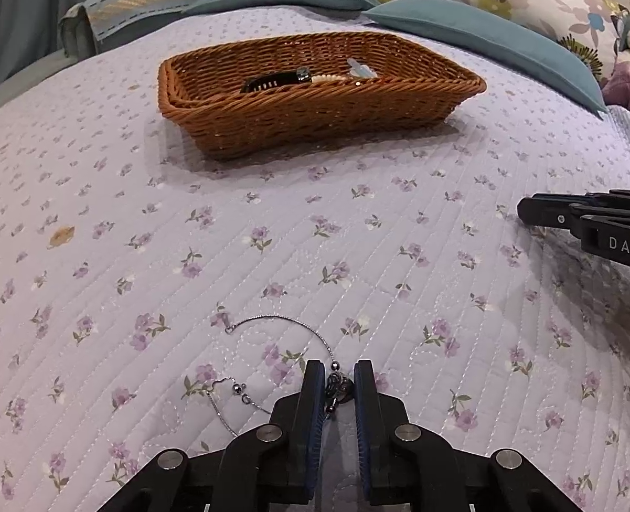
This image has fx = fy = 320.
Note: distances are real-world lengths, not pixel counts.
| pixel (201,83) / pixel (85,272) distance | 25 centimeters |
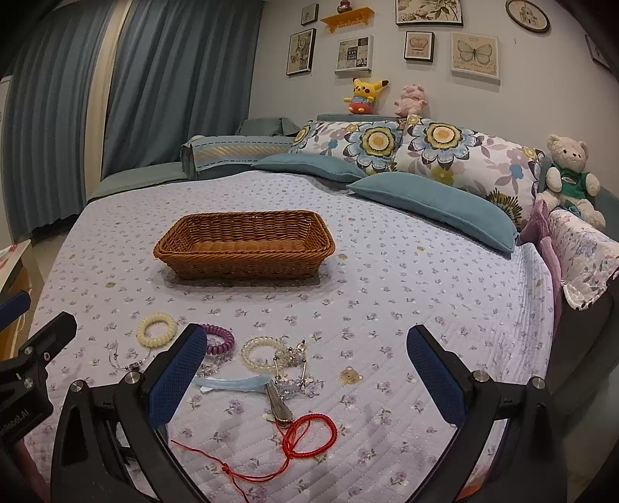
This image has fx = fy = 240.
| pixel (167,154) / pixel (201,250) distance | 215 centimeters |
